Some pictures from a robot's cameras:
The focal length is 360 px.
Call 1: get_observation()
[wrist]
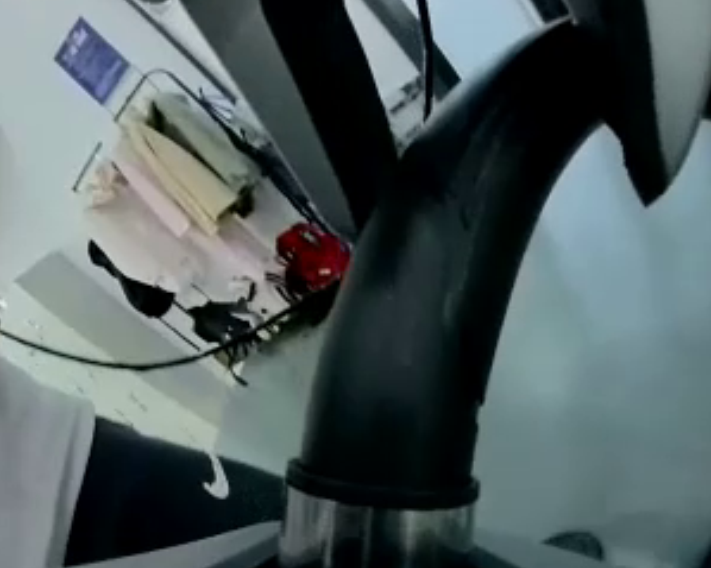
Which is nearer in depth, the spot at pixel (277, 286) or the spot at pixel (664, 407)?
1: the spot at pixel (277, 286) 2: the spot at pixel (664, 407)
2
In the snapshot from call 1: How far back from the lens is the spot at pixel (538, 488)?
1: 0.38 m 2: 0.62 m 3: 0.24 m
2
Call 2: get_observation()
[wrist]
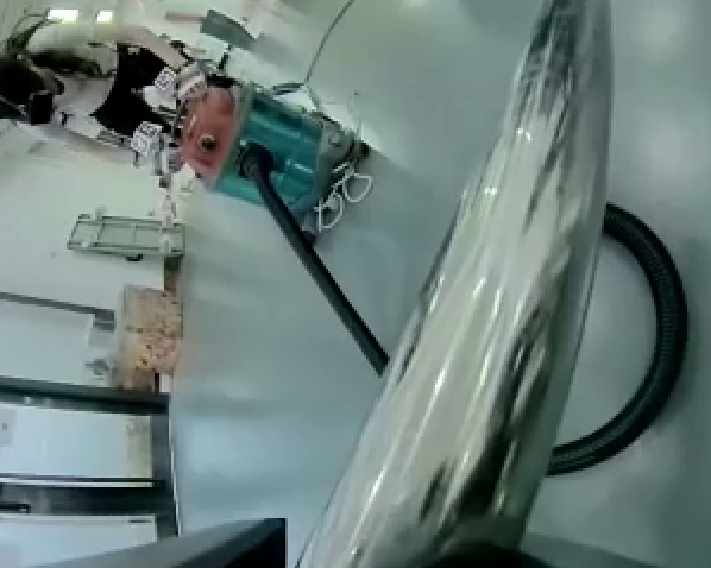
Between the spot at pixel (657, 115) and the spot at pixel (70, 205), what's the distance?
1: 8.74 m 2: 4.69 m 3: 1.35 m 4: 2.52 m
2
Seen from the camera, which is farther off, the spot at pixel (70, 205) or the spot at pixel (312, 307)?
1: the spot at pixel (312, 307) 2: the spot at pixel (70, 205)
2
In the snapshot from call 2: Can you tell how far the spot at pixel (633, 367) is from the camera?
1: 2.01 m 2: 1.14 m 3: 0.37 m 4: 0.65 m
3
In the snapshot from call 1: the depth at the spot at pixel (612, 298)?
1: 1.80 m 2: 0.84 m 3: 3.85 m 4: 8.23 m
2
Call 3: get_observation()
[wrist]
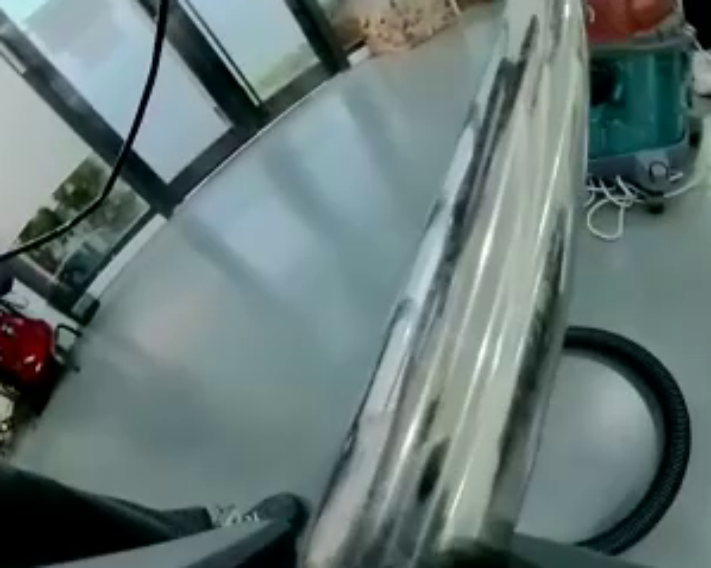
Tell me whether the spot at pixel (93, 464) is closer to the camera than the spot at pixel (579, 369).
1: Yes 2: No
2
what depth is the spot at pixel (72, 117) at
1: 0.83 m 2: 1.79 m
2
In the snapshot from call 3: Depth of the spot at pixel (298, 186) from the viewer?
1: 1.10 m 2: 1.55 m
2
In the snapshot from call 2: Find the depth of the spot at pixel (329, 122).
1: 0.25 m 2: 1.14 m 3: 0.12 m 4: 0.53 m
2
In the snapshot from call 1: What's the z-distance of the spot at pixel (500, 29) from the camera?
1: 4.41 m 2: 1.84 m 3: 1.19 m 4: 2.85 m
2
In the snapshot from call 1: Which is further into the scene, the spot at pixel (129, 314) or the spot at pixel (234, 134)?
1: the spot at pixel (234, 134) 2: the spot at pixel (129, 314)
2
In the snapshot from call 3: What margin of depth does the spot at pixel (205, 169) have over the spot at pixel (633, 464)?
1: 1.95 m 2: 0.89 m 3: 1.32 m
1
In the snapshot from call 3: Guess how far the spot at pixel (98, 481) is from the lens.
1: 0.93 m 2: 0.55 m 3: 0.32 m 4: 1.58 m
1
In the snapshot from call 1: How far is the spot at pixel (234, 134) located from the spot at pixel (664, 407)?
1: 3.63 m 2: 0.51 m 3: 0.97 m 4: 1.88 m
4
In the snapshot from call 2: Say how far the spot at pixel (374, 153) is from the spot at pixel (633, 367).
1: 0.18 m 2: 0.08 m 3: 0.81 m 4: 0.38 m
3
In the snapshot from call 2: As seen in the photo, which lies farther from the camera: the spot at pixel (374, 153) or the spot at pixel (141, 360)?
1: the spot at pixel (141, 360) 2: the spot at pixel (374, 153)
1
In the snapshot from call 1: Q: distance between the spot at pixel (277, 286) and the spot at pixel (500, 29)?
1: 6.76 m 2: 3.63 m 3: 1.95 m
3
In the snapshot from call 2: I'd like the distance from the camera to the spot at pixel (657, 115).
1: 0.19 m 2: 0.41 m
2
